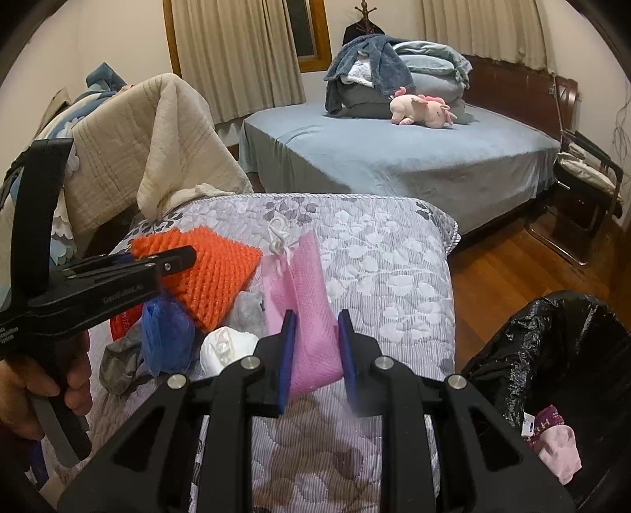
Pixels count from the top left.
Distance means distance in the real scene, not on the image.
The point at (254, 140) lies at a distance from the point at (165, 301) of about 64.3 inches.
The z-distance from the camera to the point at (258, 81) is 72.3 inches.
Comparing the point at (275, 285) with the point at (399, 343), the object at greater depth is the point at (399, 343).
